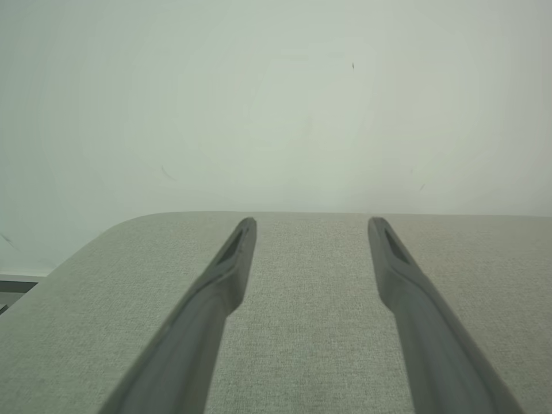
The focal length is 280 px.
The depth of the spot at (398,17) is 50 cm.
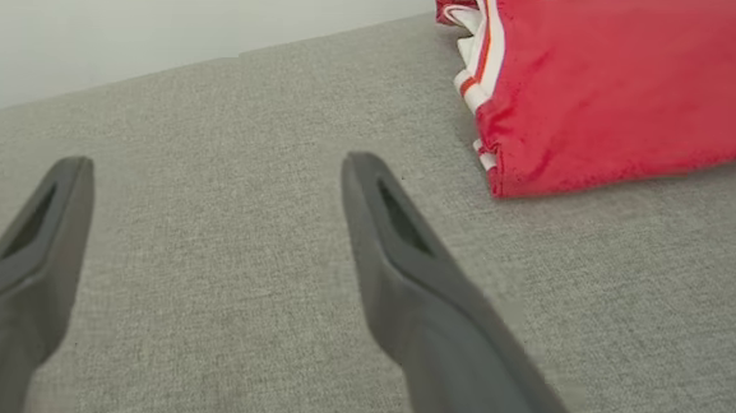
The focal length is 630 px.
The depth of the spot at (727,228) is 25 cm.
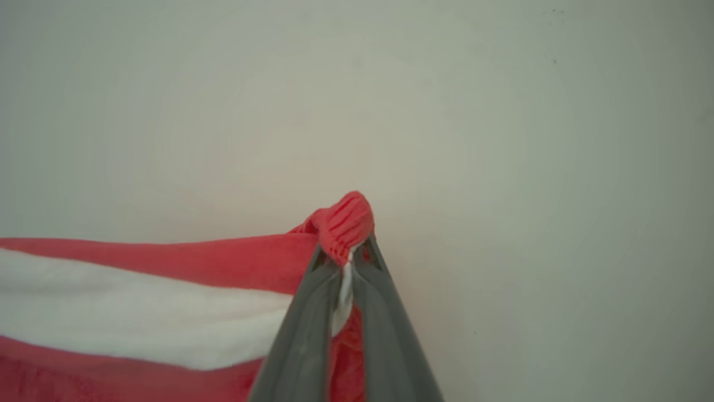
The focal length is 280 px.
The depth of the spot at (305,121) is 23 cm.
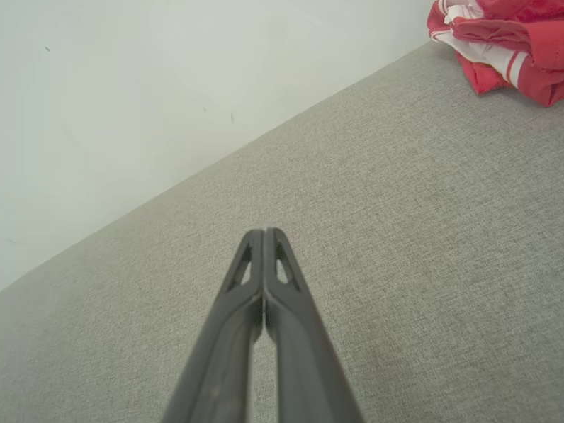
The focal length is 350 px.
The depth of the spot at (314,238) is 24 cm.
